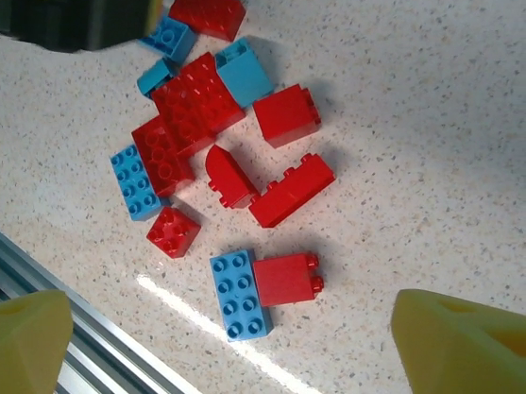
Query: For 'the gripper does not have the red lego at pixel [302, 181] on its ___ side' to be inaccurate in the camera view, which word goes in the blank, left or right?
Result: right
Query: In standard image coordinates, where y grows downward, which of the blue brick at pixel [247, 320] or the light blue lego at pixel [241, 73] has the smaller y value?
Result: the light blue lego
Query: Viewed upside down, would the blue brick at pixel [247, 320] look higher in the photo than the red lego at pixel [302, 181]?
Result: yes
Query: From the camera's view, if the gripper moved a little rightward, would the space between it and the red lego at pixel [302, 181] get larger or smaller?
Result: smaller
